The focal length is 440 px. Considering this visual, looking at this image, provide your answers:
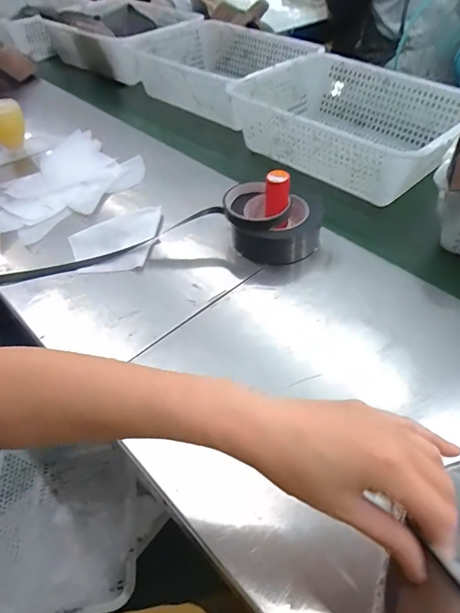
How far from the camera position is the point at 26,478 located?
102.3 cm

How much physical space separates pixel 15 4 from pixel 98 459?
1412 millimetres

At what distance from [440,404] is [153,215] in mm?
457

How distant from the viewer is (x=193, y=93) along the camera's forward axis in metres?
0.940

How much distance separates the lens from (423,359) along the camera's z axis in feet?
1.570

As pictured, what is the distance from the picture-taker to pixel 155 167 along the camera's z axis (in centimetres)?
78.2

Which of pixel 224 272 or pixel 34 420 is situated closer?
pixel 34 420

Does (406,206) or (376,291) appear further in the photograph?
(406,206)

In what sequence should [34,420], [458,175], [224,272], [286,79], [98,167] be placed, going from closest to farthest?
1. [34,420]
2. [458,175]
3. [224,272]
4. [98,167]
5. [286,79]

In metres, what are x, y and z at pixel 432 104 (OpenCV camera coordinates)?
(0.411, -0.410, 0.885)

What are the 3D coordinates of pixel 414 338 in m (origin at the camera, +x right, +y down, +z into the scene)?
(0.210, 0.036, 0.498)

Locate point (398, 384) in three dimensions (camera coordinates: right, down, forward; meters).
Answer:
(0.176, 0.081, 0.457)

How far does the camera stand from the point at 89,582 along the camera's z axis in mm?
855

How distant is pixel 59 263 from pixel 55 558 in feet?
2.191

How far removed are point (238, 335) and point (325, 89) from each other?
0.704 m

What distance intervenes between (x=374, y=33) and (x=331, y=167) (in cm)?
98.8

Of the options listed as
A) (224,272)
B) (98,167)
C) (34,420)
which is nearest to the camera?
(34,420)

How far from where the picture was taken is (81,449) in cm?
109.1

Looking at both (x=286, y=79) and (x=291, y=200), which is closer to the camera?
(x=291, y=200)

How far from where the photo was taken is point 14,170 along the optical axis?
31.67 inches

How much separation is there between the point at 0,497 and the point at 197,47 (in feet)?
3.939

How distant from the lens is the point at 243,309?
537mm

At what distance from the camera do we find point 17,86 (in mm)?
1097
